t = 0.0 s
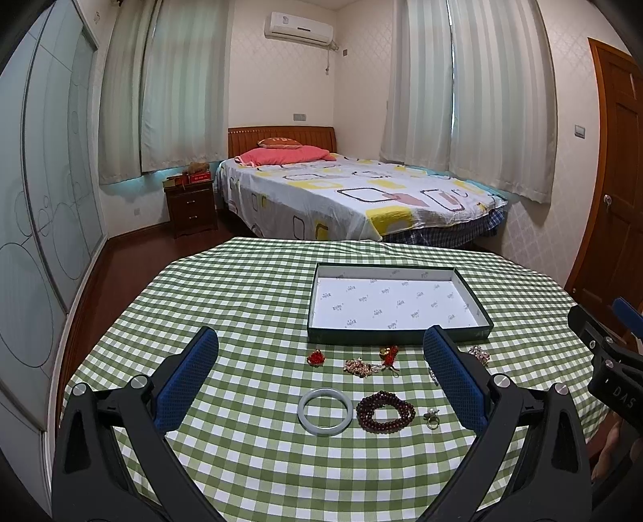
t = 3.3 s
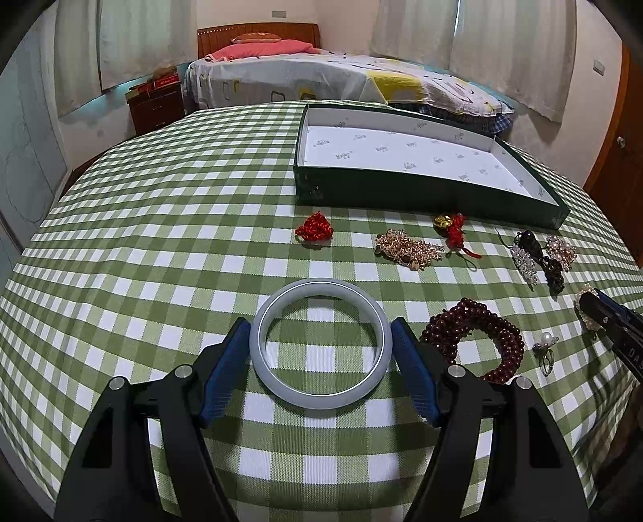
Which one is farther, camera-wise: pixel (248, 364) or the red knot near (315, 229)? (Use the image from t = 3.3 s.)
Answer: red knot near (315, 229)
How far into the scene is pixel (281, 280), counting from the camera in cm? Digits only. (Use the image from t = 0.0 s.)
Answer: 55.5
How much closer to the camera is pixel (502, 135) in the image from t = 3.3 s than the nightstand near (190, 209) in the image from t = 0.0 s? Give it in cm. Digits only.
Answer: 74.9
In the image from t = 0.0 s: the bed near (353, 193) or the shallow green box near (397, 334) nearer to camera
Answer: shallow green box
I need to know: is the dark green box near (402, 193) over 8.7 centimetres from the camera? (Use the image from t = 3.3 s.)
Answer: Yes.
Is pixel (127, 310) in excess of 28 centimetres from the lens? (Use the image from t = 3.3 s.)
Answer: No.
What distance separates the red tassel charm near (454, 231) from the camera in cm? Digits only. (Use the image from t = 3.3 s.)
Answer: 17.4
